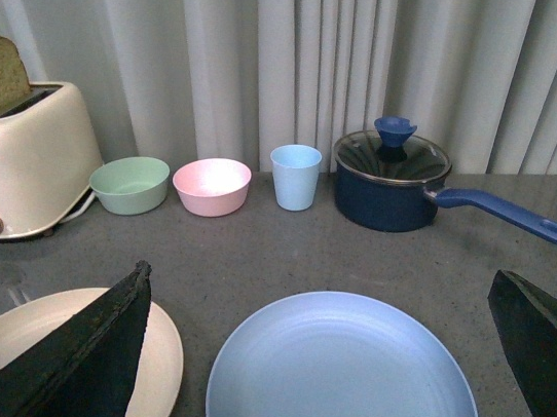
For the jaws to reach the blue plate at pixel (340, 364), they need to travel 5 cm to the right, 27 cm down and 18 cm forward.
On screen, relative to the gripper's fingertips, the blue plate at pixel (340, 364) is lower.
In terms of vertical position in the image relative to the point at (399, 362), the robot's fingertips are further up.
